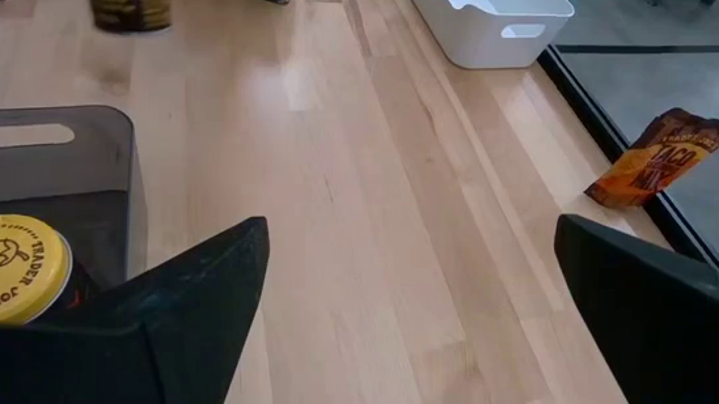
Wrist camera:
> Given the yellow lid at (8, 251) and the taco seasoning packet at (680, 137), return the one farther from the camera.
the taco seasoning packet
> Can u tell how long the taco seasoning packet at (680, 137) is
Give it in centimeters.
about 11.6 centimeters
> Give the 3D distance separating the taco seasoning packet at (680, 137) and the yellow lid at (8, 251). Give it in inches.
about 17.7 inches
